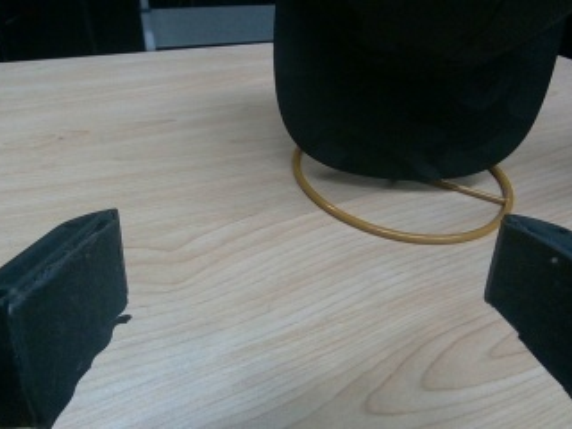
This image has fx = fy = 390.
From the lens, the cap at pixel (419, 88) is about 9.4 in away.
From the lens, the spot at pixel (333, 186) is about 10.9 in away.
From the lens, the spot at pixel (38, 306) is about 2.3 in away.
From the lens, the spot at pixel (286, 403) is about 6.2 in away.
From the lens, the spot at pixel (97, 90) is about 15.2 in away.
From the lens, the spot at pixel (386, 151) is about 10.3 in away.
